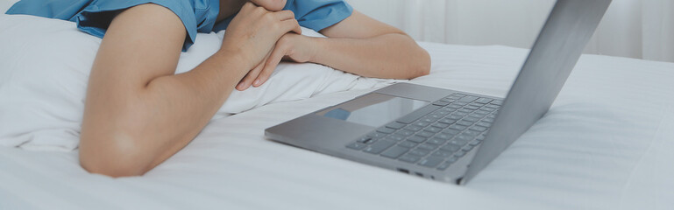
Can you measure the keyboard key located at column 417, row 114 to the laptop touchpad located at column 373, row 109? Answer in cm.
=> 5.6 centimeters
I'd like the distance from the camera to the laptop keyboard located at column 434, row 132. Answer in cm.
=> 88.1 centimeters
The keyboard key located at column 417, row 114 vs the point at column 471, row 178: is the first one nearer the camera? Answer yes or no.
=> No
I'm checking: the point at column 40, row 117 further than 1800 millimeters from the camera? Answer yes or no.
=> No
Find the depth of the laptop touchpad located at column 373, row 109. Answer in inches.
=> 38.6 inches
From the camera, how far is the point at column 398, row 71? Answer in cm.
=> 126.8 centimeters
